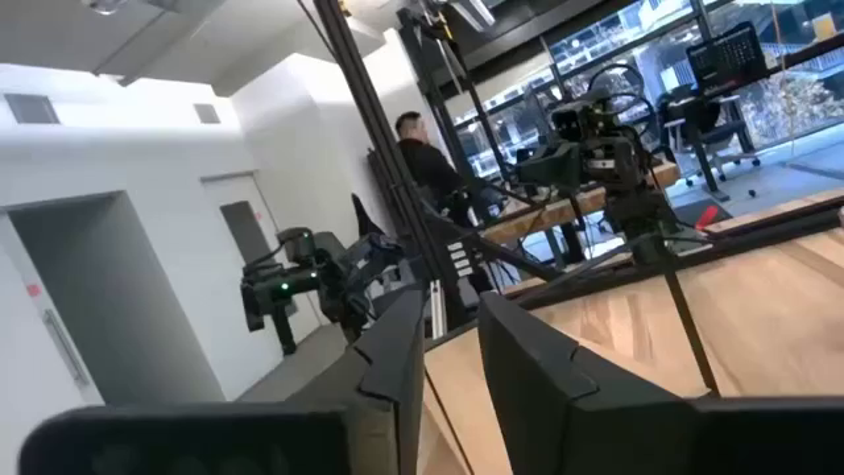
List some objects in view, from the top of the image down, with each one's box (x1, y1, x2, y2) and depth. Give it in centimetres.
- black metal frame: [314, 0, 468, 323]; 81.2 cm
- black office chair: [657, 84, 760, 186]; 377.6 cm
- white door: [0, 214, 103, 405]; 297.8 cm
- wooden desk: [426, 228, 844, 474]; 45.6 cm

